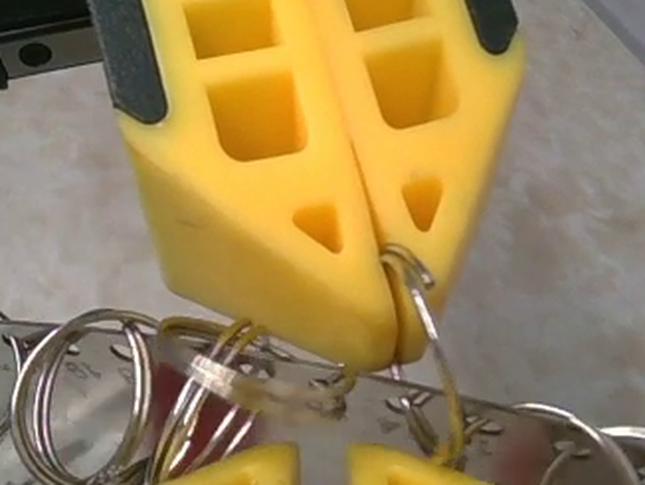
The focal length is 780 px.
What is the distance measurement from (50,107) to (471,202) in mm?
498

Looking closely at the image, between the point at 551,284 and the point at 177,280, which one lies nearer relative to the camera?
the point at 177,280

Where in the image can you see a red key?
(206, 430)

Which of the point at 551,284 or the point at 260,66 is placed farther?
the point at 551,284

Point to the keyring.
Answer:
[558,440]

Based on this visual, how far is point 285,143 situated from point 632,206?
0.540 meters

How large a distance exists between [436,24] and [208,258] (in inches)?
1.57

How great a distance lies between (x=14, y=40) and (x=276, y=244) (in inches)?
3.32

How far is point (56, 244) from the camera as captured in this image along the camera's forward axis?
45.8 cm

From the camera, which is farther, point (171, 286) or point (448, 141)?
point (171, 286)

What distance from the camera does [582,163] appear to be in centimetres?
60.8

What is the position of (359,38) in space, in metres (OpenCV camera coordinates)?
(0.004, -0.024, 0.091)

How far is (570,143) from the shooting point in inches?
24.47

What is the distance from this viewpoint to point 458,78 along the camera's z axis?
9.2 cm

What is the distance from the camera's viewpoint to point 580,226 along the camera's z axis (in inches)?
21.94

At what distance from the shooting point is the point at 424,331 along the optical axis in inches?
3.48

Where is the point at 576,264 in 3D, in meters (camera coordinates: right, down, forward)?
(0.173, 0.014, 0.530)

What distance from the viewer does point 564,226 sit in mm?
554

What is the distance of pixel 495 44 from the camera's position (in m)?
0.093
